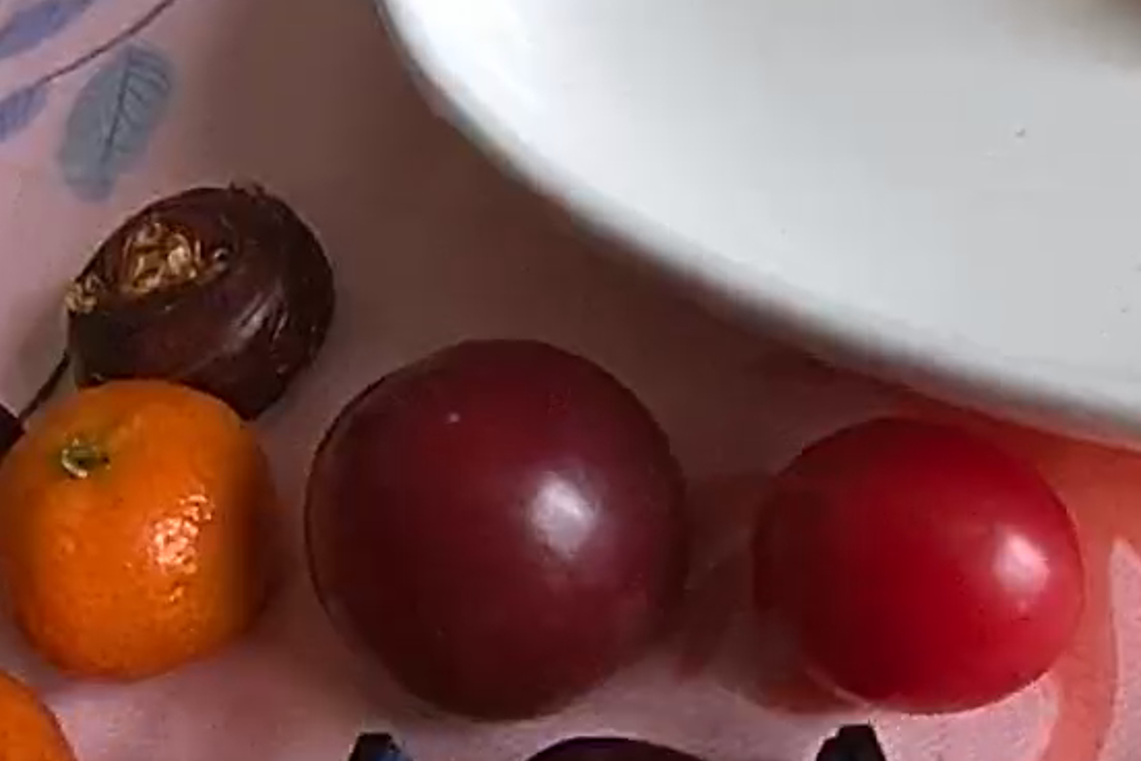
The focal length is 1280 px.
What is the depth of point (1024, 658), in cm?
11.5
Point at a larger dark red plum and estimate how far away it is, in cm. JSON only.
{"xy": [492, 503], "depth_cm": 11.7}
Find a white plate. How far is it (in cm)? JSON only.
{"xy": [929, 92], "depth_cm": 17.1}
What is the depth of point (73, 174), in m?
0.22
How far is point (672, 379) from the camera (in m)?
0.16
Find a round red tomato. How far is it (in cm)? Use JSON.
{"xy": [918, 559], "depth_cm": 11.4}
